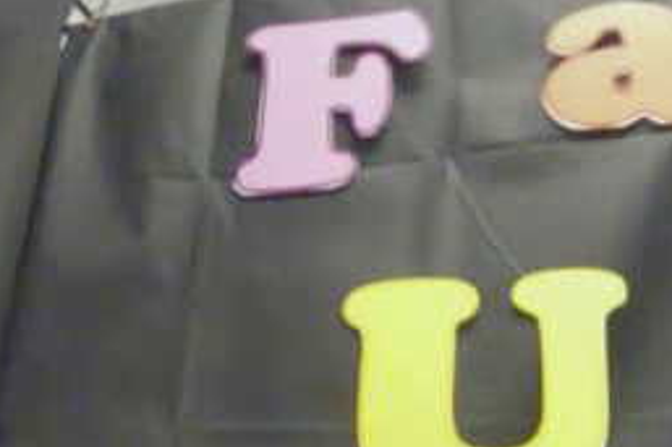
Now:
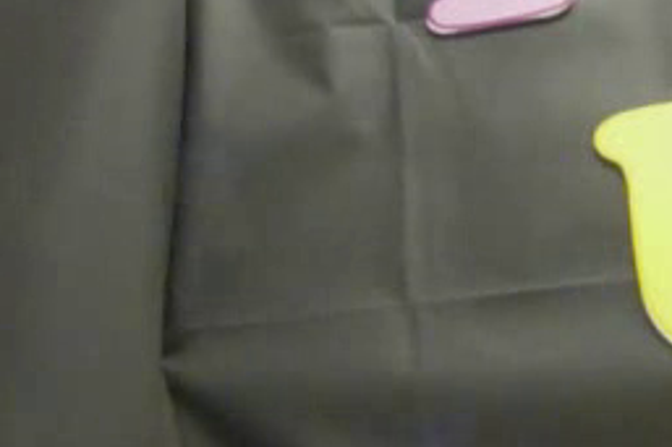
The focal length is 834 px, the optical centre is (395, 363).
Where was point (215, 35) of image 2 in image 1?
[63, 170]
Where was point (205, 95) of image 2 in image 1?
[45, 225]
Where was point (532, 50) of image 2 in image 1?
[313, 217]
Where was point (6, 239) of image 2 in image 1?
out of view
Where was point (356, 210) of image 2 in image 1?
[147, 344]
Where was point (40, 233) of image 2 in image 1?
out of view
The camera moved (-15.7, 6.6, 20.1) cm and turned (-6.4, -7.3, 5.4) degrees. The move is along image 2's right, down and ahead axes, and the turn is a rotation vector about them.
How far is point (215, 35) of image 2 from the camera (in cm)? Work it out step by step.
Match in image 1: (63, 170)
Lens distortion: too large to triangulate
Depth ≈ 104.3 cm
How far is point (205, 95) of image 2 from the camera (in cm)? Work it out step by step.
Match in image 1: (45, 225)
Lens distortion: too large to triangulate
Depth ≈ 101.5 cm
